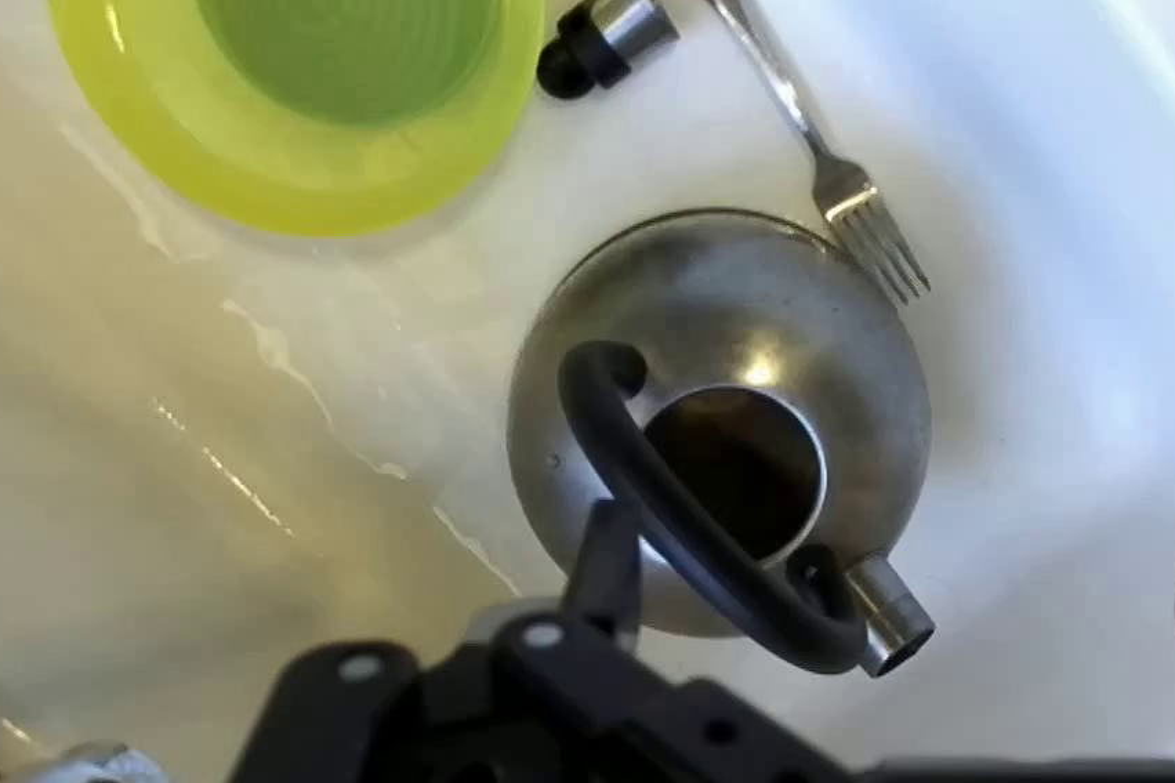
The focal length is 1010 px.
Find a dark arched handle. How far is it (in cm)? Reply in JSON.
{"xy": [804, 624], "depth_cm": 30.1}
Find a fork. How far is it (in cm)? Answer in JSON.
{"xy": [848, 196], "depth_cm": 46.9}
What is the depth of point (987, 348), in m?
0.50
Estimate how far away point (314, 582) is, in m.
0.51
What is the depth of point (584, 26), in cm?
43.1
